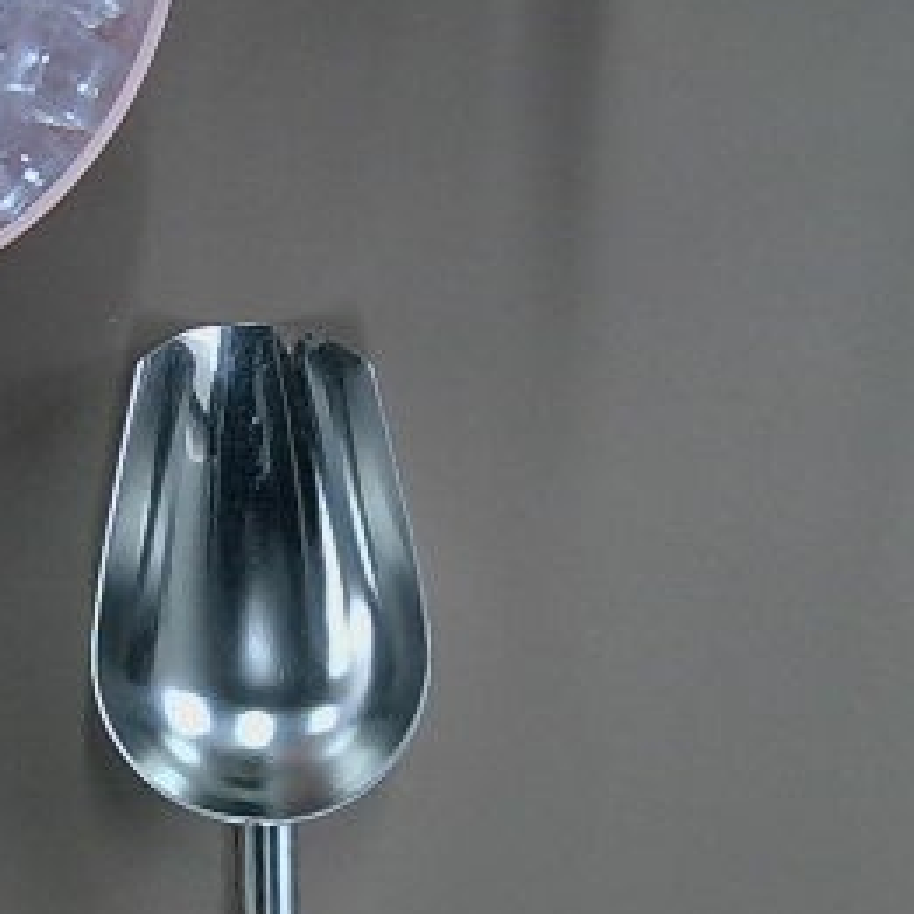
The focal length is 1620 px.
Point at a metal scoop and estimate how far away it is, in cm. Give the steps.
Position in the image: (257, 639)
Endpoints: (113, 737), (407, 737)
Span in pixels = 407 - 113 = 294 px
Actual span ≈ 8.5 cm
Distance = focal length * actual span / span in pixels = 1620 * 8.5 / 294 = 46.8 cm
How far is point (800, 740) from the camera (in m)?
0.52
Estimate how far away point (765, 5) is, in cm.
48.7
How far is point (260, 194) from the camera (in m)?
0.48
